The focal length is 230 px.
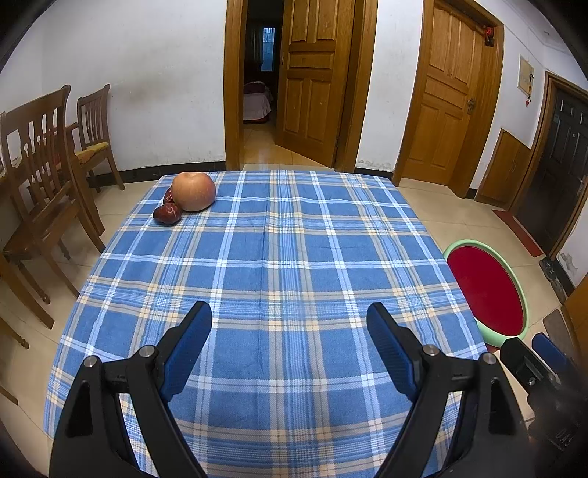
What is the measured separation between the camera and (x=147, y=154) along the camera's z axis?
144.0cm

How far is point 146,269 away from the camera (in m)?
0.258

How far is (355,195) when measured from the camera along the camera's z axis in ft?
1.390

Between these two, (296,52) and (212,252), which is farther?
(296,52)

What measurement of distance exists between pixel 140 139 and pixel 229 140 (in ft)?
2.453

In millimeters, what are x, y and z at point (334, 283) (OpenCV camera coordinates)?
(52, 48, 266)

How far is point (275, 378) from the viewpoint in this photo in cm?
17.7

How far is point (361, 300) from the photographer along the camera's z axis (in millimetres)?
248

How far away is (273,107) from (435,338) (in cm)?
369.0

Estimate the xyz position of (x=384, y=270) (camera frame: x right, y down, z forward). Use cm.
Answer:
(12.5, 3.6, 28.5)

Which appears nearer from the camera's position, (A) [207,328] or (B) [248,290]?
(A) [207,328]

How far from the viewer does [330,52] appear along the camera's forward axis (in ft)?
4.231

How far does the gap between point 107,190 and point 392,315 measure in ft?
7.455

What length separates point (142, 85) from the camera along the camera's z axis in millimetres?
1053

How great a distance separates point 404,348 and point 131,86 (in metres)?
1.955

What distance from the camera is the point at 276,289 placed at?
0.834 feet

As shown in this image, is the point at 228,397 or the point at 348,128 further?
the point at 348,128

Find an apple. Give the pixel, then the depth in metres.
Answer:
[193, 191], 0.323 metres
